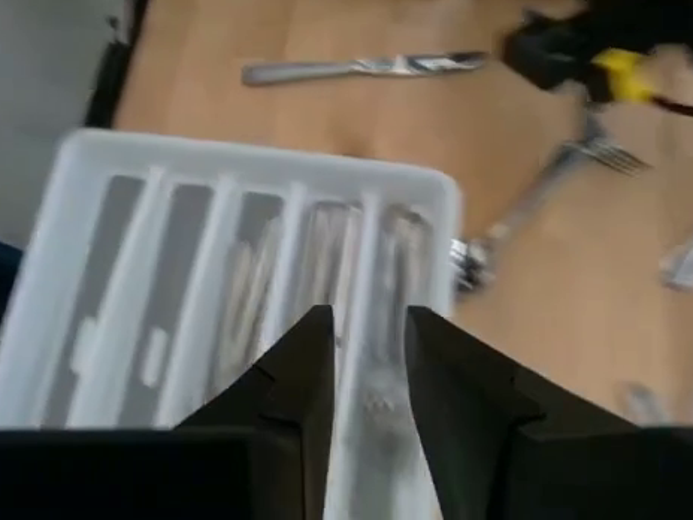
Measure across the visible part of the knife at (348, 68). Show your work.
Physical size ~ 21.5 cm
Edges: (242, 75), (483, 61)
Apparent size = sqrt((483 - 242)**2 + (75 - 61)**2) = 241 px
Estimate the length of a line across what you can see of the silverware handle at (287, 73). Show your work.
Physical size ~ 9.9 cm
Edges: (242, 73), (353, 73)
Apparent size = 353 - 242 = 111 px
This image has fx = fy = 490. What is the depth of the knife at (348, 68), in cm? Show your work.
Depth = focal length * physical size / apparent size = 490 * 21.5 / 241 = 43.7 cm
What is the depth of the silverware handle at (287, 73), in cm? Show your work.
Depth = focal length * physical size / apparent size = 490 * 9.9 / 111 = 43.7 cm
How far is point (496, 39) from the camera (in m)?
0.439
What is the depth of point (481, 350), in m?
0.083
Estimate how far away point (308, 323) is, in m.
0.095
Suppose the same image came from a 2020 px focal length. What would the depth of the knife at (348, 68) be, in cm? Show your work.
Depth = focal length * physical size / apparent size = 2020 * 21.5 / 241 = 180.2 cm
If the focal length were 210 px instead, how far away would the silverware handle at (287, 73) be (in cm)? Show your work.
Depth = focal length * physical size / apparent size = 210 * 9.9 / 111 = 18.7 cm
